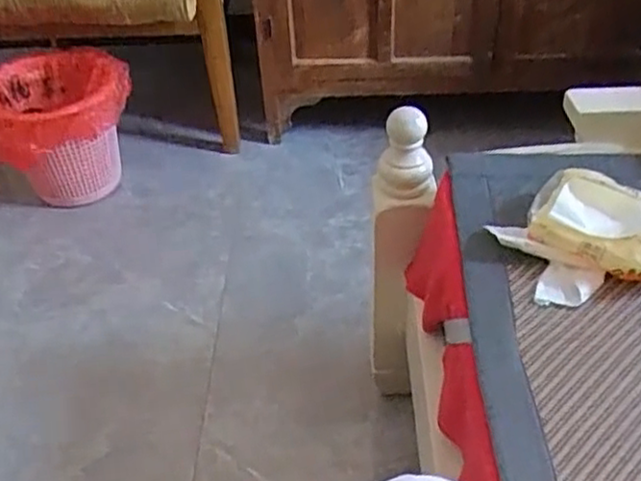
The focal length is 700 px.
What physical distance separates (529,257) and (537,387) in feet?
0.48

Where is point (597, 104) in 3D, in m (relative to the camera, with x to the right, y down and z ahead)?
(0.309, -0.152, 0.765)

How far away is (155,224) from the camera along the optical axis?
4.528ft

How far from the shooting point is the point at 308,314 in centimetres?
120.9

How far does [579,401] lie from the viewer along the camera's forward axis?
524 mm

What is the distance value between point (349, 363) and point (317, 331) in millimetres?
99

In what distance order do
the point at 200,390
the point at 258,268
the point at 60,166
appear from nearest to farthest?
1. the point at 200,390
2. the point at 258,268
3. the point at 60,166

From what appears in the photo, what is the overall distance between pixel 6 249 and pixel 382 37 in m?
0.88

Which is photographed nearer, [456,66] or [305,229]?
[305,229]

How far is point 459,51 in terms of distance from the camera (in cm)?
150.8

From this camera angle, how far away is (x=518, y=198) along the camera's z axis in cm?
71.2

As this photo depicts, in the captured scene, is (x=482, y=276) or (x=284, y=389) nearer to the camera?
(x=482, y=276)

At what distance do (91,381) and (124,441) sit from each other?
0.437ft

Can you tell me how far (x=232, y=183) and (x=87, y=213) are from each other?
0.982ft

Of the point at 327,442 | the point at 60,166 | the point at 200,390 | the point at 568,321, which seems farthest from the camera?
the point at 60,166

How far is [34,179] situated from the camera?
152.5cm

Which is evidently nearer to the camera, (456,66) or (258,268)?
(258,268)

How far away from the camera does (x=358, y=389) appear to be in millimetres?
1045

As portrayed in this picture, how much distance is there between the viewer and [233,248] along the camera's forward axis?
134.6 cm

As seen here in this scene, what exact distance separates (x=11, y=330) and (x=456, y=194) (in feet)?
2.70

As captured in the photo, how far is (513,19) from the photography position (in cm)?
146.8

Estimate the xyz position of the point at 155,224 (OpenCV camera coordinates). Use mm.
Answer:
(-324, -31, 1380)

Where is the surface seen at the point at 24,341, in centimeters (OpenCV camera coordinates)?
(-48.4, 16.6, 116.0)
